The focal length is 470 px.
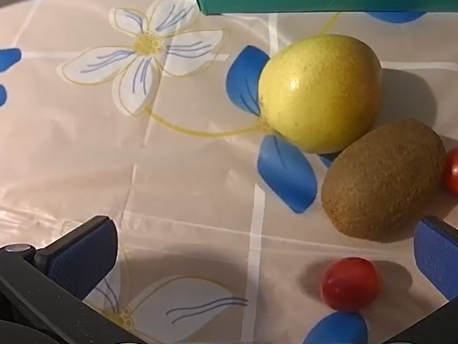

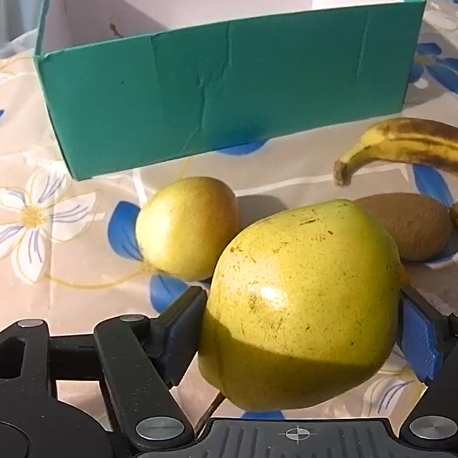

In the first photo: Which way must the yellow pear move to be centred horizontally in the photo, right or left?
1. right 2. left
2
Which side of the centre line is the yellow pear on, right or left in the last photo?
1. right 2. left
1
